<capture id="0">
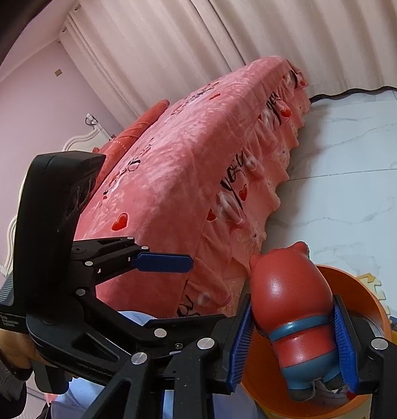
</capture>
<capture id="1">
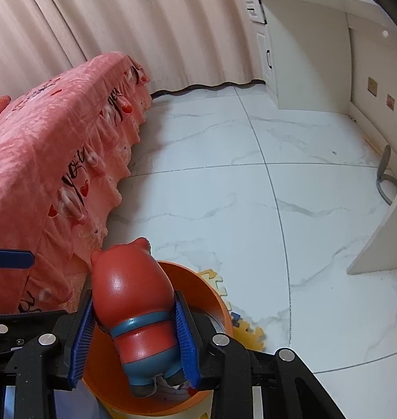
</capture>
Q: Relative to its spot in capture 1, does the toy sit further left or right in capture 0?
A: right
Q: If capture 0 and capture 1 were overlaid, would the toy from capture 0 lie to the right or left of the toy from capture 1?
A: right
